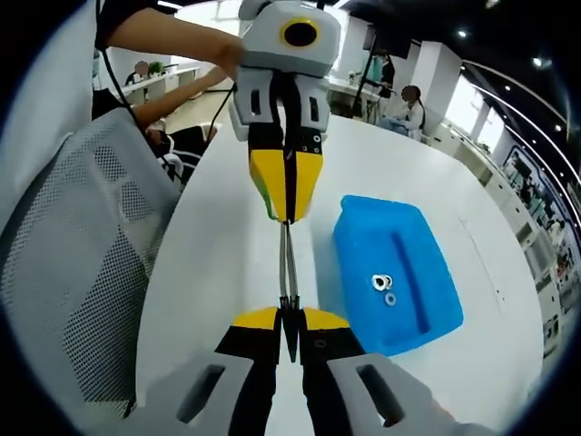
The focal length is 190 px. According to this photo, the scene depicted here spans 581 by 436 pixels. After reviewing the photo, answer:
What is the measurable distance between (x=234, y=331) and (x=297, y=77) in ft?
0.593

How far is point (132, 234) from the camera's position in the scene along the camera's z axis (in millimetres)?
170

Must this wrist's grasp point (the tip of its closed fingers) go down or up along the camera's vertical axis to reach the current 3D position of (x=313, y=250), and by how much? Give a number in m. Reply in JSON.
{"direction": "up", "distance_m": 0.029}

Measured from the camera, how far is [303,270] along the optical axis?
198mm

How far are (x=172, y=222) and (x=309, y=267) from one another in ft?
0.570

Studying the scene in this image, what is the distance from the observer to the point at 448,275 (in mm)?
155

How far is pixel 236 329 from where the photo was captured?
0.255 ft

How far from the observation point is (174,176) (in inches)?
23.27

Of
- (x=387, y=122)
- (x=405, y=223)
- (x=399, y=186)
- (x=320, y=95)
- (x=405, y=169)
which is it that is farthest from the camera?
(x=387, y=122)

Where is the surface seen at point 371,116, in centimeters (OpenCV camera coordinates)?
(93.4, -123.6, 187.3)

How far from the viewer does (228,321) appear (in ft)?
0.488

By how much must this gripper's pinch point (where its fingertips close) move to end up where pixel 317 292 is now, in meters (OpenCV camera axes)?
(0.021, 0.009, 0.058)

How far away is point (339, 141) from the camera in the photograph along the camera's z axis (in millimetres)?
441

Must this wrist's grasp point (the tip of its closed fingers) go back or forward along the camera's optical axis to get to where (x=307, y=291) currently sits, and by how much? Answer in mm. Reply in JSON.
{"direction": "forward", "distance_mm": 57}

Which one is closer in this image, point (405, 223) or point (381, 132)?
point (405, 223)

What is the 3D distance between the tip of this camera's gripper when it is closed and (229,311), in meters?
0.071

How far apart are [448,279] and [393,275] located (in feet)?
0.237

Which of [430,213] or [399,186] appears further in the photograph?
[399,186]

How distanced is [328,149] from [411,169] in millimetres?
243

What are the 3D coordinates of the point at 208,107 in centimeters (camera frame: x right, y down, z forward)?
(-139.4, -189.5, 255.3)

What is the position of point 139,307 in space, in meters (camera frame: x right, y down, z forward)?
(-0.170, 0.095, 0.146)

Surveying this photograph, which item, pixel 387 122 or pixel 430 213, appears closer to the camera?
pixel 430 213

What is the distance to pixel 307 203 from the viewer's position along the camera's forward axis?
12.4cm

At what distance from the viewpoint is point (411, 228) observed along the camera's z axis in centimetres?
22.5

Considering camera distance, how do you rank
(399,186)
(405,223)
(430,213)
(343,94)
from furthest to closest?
(343,94) → (399,186) → (430,213) → (405,223)

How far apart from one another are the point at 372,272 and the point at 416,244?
7.6 centimetres

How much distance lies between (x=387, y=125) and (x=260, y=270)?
2.181 meters
